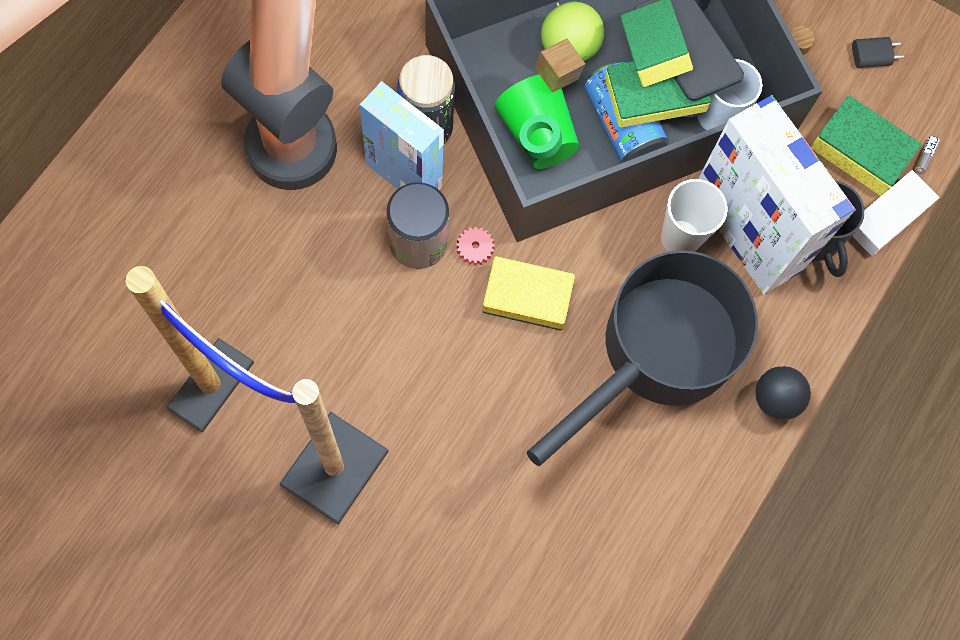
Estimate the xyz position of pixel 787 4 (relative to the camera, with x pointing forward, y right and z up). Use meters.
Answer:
(1.751, 0.416, 0.426)

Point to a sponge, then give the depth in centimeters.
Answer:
(528, 293), 158.5 centimeters

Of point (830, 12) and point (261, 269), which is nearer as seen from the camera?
point (261, 269)

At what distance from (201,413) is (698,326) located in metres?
0.62

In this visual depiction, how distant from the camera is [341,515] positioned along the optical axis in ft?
4.97

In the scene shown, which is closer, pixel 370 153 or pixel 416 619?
pixel 416 619

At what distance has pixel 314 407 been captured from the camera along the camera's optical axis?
1.19 metres

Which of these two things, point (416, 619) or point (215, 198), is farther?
point (215, 198)

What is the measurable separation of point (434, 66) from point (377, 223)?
21.5 cm

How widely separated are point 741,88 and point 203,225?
0.71 meters

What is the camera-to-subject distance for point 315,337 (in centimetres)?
159.2

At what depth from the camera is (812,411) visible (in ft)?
5.22

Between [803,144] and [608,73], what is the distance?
0.27m

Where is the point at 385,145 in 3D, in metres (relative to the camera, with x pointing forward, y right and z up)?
(1.547, -0.113, 0.208)

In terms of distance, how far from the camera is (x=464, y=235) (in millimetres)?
1626

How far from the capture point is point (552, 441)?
1443 millimetres

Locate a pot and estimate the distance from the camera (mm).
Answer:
[670, 338], 1605 mm

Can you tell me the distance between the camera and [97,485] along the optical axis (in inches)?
60.22

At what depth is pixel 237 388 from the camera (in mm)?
1570
